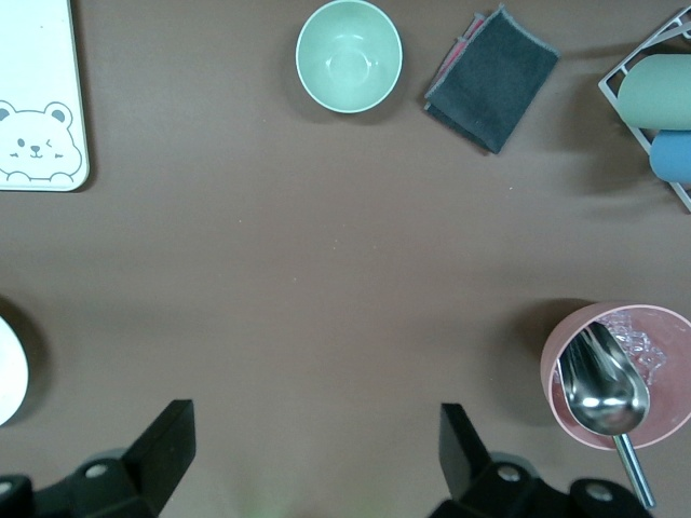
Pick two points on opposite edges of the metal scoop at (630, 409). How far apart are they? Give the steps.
True size ~ 7.8 cm
Edge pixels: (596, 433), (649, 396)
Apparent size = sqrt((649 - 596)**2 + (433 - 396)**2) = 65 px
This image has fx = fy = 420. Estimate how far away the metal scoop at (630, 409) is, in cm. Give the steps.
Depth = focal length * true size / apparent size = 420 * 7.8 / 65 = 50.4 cm
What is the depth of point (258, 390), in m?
0.608
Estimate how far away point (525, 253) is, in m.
0.565
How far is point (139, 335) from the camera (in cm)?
59.2
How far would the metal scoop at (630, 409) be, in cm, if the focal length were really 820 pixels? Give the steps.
Depth = focal length * true size / apparent size = 820 * 7.8 / 65 = 98.4 cm
